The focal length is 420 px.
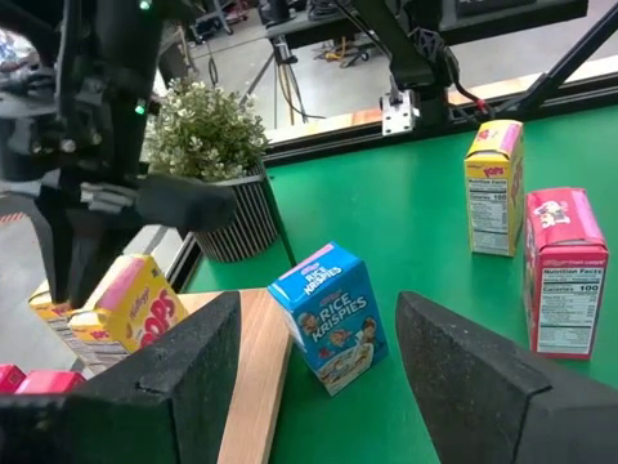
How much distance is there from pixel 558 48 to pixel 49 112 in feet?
10.358

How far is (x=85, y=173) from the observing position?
240 millimetres

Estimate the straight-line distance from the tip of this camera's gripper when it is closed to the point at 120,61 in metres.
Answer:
0.205

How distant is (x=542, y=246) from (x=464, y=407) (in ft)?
0.852

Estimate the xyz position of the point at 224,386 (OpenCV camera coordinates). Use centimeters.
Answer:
(-1.8, 3.2, 8.6)

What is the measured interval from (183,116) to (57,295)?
27.0cm

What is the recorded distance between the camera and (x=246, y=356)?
385 mm

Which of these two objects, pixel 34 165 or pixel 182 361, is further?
pixel 34 165

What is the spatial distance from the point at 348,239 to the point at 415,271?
0.107 metres

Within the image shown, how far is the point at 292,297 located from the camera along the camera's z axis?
0.318 m

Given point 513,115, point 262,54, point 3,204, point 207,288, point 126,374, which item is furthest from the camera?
point 262,54

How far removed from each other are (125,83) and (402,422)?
0.324m

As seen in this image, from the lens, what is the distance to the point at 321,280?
324 millimetres

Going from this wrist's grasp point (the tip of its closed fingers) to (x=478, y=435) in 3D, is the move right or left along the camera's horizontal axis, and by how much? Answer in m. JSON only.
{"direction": "right", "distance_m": 0.026}

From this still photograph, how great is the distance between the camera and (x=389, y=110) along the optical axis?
0.775 metres

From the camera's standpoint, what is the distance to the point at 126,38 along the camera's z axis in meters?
0.232

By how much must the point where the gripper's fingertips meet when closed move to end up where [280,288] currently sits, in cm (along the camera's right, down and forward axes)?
(-2.6, 2.4, 21.9)

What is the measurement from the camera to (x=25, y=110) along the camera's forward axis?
0.613 ft

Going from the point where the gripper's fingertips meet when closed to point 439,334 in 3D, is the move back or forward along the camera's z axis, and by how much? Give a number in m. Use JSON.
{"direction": "back", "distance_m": 0.026}

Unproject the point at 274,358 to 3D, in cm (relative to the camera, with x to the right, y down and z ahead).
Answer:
(-3.2, 11.4, 37.4)

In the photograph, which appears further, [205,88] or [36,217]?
[205,88]

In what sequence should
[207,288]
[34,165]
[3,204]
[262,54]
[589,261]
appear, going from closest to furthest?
[34,165]
[589,261]
[207,288]
[3,204]
[262,54]

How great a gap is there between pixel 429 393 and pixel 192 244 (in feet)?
1.852

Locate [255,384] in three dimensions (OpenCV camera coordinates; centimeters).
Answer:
(-4.7, 13.2, 35.8)

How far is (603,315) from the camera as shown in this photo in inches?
14.85

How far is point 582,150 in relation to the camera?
0.569 metres

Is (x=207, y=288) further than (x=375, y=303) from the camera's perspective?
Yes
